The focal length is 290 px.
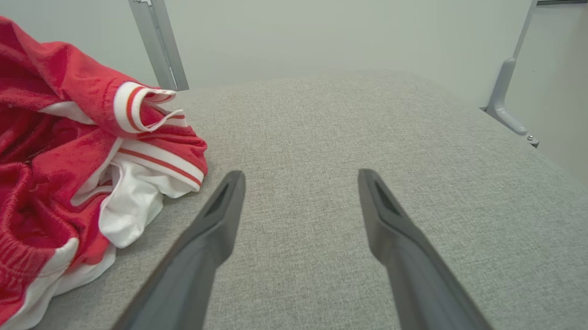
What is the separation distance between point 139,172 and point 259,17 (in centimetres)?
54.7

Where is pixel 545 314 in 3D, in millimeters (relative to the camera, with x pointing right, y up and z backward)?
(156, -93, -173)

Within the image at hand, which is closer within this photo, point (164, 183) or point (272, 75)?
point (164, 183)

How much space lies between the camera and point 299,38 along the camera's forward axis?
68.0cm

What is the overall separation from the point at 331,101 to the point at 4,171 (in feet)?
1.07

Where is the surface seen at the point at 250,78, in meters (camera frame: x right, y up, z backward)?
(-0.110, 0.223, -0.716)

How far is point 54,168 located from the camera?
187mm

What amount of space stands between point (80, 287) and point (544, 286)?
311mm

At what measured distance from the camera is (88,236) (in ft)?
0.61

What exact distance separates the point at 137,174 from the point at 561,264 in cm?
31.3

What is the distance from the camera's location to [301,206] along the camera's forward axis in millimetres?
235

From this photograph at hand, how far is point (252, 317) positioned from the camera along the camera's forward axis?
0.18m

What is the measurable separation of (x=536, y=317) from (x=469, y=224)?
7.0 centimetres

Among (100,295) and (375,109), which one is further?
(375,109)

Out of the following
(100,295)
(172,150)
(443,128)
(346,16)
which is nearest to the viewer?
(100,295)

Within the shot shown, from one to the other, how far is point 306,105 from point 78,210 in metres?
0.27

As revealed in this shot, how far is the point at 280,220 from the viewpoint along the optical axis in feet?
0.74

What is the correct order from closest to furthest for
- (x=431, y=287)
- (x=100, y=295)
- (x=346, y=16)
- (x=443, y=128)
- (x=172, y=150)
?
(x=431, y=287) < (x=100, y=295) < (x=172, y=150) < (x=443, y=128) < (x=346, y=16)

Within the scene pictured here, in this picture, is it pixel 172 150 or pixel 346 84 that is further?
pixel 346 84

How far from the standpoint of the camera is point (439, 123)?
13.05 inches

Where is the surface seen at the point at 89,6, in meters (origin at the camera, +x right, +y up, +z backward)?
(-0.425, 0.329, -0.556)

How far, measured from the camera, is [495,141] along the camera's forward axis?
0.31m

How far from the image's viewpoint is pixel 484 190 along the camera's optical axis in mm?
249
